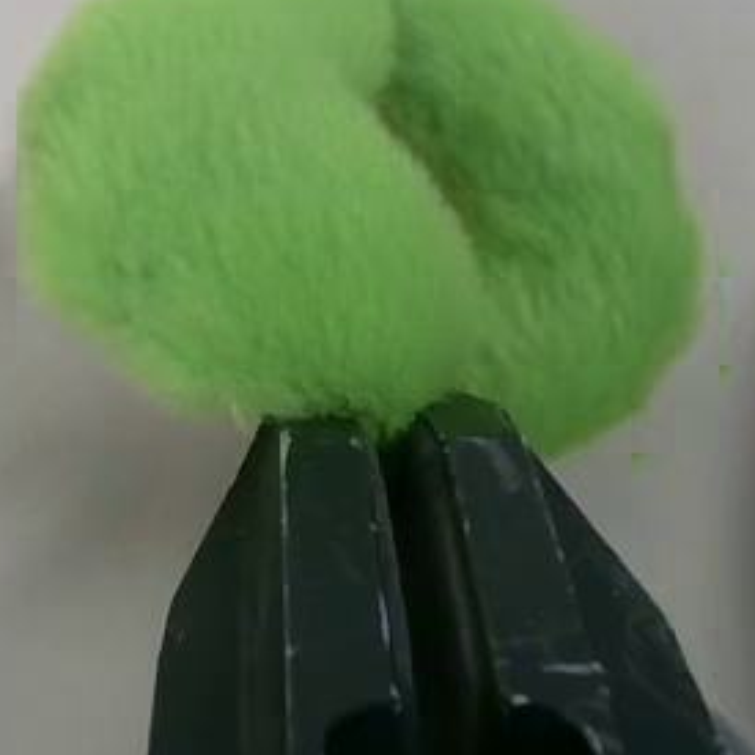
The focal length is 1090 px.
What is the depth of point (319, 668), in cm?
6.2
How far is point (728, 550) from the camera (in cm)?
12.2
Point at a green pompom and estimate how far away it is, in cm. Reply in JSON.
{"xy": [339, 177], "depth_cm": 9.1}
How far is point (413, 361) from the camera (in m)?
0.09
